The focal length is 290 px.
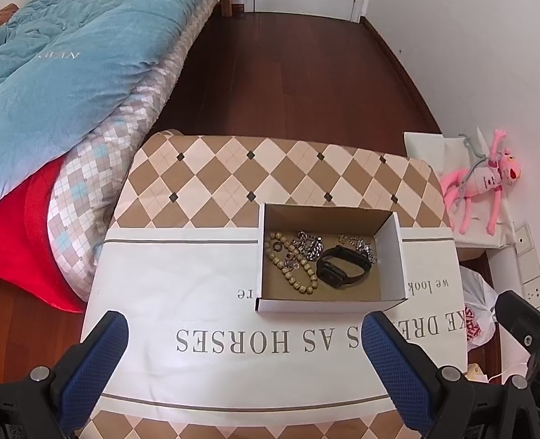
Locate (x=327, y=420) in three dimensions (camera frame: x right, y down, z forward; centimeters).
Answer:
(7.8, 24.7, 28.7)

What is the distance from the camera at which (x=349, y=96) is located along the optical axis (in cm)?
131.9

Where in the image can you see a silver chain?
(311,244)

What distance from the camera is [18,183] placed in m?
0.34

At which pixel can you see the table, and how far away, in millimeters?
[194, 379], 302 millimeters

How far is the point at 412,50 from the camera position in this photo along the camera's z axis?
4.155ft

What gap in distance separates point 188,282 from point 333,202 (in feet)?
0.81

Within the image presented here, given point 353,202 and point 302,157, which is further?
point 302,157

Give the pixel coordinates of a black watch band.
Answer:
(342,270)

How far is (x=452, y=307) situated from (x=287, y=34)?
189.4cm

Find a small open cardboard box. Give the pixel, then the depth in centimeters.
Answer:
(396, 261), 33.6 centimeters

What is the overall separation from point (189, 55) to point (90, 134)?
1269 millimetres

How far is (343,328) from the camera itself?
0.35 m

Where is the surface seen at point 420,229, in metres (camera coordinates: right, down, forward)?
(0.253, 0.015, 0.430)

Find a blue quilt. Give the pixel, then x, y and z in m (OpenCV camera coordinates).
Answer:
[55, 68], at (-0.375, -0.280, 0.349)

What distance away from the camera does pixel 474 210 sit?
0.78 m

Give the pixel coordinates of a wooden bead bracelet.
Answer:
[289, 265]

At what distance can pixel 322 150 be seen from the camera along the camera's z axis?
1.620ft

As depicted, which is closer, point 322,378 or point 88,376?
point 88,376

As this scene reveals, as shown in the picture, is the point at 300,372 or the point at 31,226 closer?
the point at 300,372

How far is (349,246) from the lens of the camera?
40.4 centimetres

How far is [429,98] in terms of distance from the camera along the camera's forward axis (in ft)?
3.90

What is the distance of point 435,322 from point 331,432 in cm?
21.6
